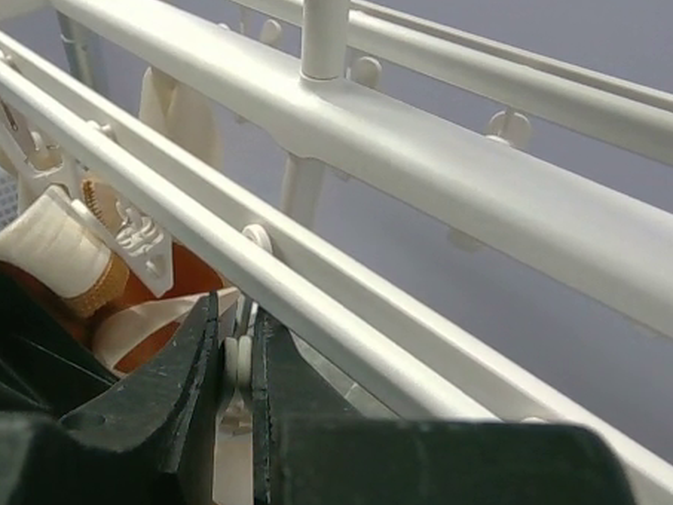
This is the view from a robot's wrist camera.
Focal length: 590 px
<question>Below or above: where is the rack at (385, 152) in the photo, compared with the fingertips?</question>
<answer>In the photo, the rack at (385, 152) is above the fingertips.</answer>
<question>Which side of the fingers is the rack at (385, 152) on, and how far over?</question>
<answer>For the rack at (385, 152): 36 mm right.</answer>
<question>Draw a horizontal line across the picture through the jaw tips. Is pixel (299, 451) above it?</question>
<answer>No.</answer>
